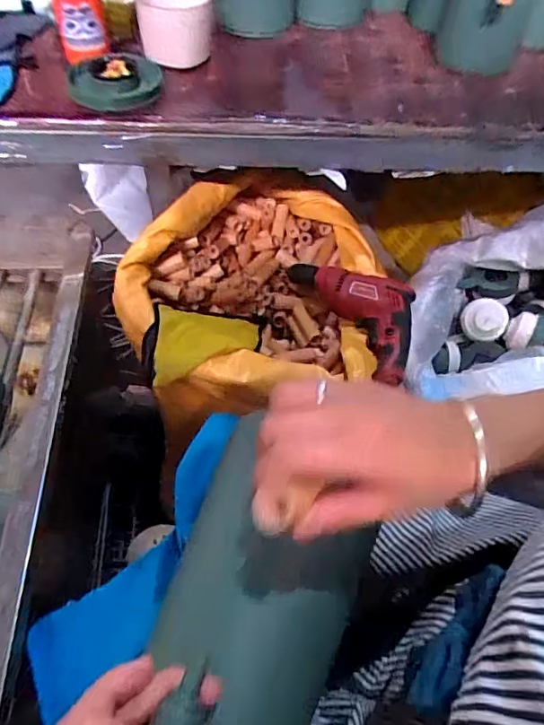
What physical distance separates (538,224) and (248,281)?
0.450 m

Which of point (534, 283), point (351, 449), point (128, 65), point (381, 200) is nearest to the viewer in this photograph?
point (351, 449)

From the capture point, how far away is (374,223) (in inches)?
50.17

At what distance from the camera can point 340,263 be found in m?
0.842

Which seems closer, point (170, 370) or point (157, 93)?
point (170, 370)

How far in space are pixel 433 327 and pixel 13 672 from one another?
699 mm

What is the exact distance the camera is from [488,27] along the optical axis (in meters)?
0.787

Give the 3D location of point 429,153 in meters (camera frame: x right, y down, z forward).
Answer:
(0.222, -0.294, 0.705)

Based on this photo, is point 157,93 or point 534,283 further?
point 534,283

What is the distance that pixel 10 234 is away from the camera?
807 millimetres

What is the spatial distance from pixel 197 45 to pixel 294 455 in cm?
72.2

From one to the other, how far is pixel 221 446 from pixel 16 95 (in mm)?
594

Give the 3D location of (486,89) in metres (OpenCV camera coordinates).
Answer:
(0.327, -0.418, 0.766)

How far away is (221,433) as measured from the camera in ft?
1.709

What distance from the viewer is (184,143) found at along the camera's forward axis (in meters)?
0.700

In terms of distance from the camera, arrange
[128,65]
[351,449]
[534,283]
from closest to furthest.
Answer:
[351,449] < [128,65] < [534,283]

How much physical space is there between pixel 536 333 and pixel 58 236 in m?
0.749

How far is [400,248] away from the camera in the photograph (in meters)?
1.313

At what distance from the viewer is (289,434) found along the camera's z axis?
26.8 cm

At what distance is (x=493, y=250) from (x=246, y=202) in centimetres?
42.9

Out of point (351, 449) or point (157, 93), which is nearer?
point (351, 449)

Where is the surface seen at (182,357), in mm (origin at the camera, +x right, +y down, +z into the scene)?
(-117, -6, 655)

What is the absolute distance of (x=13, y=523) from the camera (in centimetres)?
52.5
